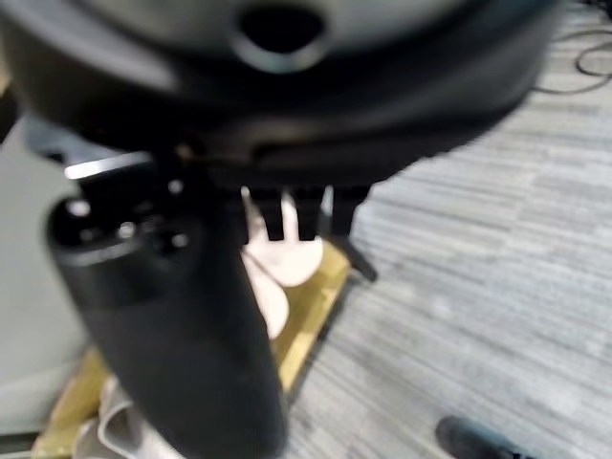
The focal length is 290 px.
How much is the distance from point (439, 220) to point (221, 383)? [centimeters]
61.8
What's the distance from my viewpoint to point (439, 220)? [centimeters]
61.3
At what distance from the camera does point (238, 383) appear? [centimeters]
9.4
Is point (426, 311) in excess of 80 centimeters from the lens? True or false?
false
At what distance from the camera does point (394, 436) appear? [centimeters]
52.1
